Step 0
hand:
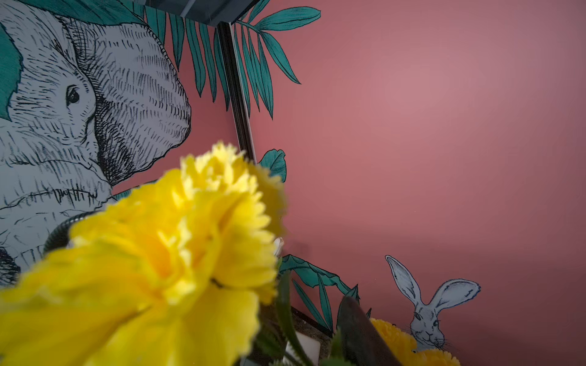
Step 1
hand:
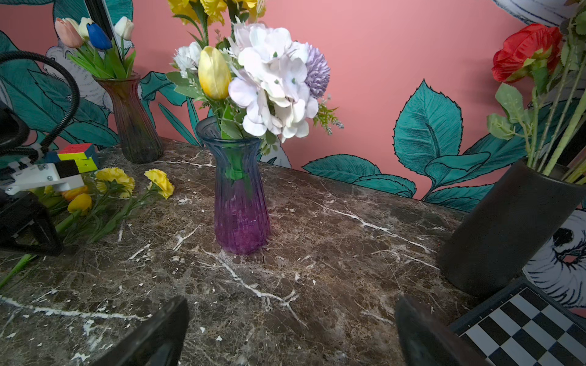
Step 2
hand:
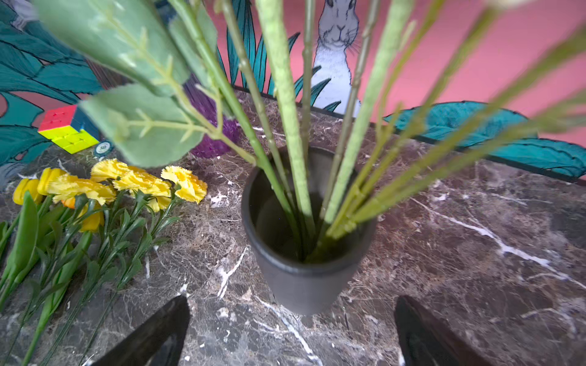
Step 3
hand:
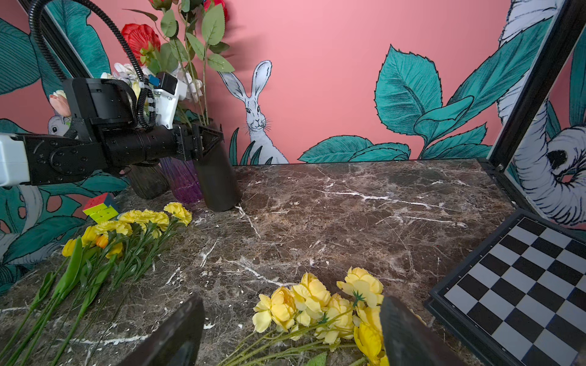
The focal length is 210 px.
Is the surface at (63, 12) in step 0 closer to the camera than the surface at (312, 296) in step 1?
no
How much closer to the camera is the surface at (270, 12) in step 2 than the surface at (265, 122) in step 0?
60 cm
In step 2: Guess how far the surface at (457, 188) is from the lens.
34 cm
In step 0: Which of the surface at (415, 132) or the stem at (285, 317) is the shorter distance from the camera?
the stem at (285, 317)
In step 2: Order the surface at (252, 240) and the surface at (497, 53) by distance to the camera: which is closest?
the surface at (252, 240)
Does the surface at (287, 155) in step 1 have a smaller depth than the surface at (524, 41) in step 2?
no
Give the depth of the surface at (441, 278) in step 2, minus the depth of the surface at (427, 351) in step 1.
20 cm
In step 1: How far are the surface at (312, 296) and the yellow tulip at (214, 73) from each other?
32 cm
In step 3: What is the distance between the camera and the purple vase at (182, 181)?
57 cm
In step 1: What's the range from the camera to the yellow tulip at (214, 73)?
20 cm
